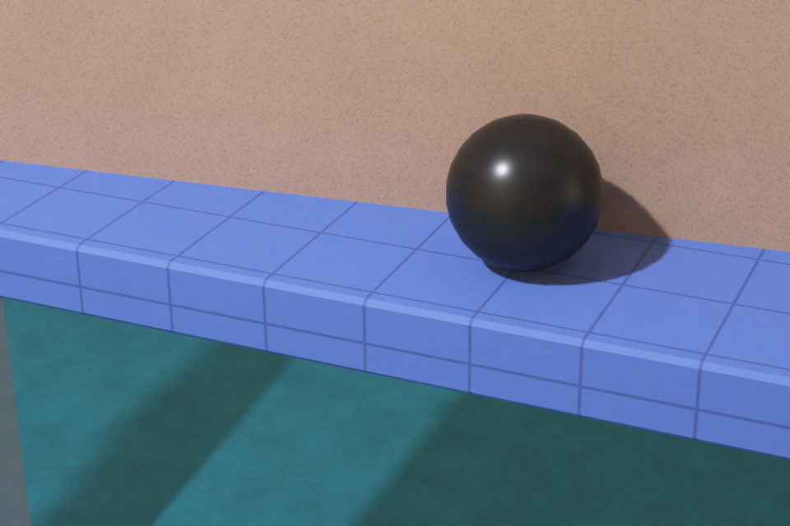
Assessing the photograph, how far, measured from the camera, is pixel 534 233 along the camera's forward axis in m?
0.55

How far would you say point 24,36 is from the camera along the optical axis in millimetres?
662

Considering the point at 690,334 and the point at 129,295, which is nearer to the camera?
the point at 690,334

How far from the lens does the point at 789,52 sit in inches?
22.37

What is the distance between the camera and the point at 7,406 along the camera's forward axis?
1.41 metres

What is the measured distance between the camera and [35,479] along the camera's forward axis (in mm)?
1812

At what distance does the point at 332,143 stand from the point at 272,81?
0.111 ft

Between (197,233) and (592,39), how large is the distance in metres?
0.17

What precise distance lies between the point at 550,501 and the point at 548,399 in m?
1.24

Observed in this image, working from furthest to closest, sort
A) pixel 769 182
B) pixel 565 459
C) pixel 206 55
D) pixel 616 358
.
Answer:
pixel 565 459
pixel 206 55
pixel 769 182
pixel 616 358

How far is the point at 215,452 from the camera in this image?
73.27 inches

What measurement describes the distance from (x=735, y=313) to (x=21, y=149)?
0.31m

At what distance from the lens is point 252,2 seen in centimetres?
62.4

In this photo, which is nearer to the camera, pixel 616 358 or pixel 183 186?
pixel 616 358

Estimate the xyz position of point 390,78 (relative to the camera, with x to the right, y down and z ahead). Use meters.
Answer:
(-0.002, -0.071, 0.619)

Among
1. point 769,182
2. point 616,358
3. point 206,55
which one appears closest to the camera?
point 616,358

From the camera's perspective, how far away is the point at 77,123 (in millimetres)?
671

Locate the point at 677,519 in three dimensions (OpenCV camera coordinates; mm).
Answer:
(304, 276, 1730)

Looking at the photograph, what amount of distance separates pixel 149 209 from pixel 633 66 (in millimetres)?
199

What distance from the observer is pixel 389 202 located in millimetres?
642

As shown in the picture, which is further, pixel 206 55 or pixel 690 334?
pixel 206 55

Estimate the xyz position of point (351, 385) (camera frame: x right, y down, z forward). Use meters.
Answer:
(-0.054, 0.153, 2.001)
